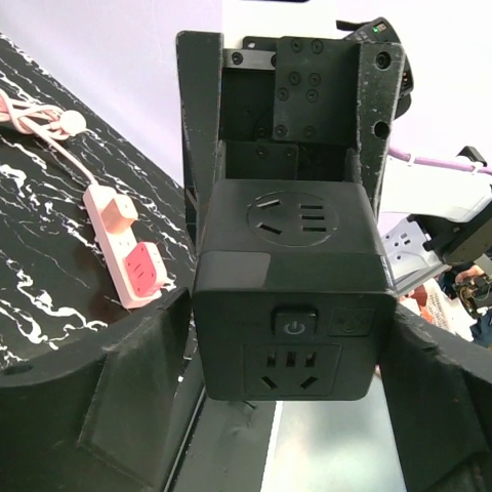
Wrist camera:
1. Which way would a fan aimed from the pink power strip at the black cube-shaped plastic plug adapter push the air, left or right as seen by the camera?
right
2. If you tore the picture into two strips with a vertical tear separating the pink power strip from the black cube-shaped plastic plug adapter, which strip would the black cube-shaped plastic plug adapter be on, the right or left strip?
right
